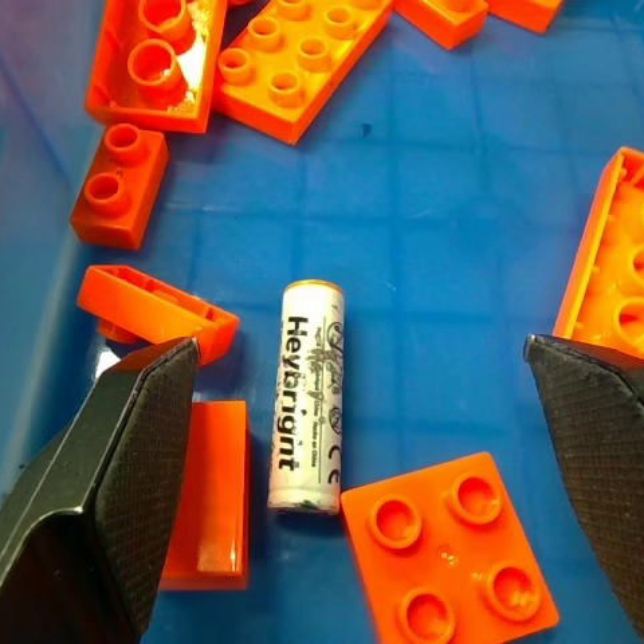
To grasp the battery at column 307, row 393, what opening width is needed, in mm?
About 14 millimetres, judging by the image.
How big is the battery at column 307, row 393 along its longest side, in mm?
It's 51 millimetres long.
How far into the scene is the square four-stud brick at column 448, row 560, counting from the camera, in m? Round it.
It's 0.10 metres away.
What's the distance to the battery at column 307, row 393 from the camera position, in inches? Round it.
I'd estimate 4 inches.
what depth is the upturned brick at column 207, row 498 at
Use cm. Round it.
The upturned brick at column 207, row 498 sits about 10 centimetres away.
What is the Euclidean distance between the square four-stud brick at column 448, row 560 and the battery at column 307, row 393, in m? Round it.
Around 0.04 metres.
